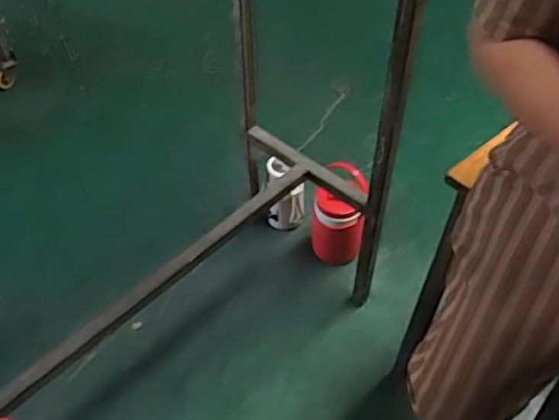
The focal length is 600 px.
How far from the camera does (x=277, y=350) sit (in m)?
1.414

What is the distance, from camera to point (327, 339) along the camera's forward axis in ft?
4.734

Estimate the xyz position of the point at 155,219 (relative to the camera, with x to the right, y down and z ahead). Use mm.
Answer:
(-424, 33, 2021)

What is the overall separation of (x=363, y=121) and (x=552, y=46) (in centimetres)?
126.6

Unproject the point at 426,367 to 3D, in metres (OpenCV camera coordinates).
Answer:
(0.203, 0.219, 0.855)

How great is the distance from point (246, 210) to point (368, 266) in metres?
0.366

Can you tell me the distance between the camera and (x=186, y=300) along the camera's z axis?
4.811ft

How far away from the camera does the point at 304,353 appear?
4.623ft

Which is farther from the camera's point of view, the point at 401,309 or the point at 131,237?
the point at 131,237

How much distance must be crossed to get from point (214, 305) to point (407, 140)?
1019mm

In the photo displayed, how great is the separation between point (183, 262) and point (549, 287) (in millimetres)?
656

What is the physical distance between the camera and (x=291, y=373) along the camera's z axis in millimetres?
1363

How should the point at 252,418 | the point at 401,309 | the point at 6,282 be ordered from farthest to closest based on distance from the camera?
1. the point at 6,282
2. the point at 401,309
3. the point at 252,418

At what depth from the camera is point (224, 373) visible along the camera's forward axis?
134.6cm

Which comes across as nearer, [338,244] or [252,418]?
[252,418]

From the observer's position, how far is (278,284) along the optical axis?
5.066ft

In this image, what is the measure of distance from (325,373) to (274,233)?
16.37 inches

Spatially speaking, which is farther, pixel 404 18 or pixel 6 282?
pixel 6 282

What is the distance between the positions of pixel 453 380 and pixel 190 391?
676 millimetres

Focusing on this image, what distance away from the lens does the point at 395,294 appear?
4.951 ft

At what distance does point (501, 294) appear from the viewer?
75.2 cm

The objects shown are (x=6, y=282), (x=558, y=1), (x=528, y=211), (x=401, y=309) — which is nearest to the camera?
(x=558, y=1)

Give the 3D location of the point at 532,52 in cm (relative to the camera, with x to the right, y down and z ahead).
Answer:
(24.7, -15.6, 61.0)
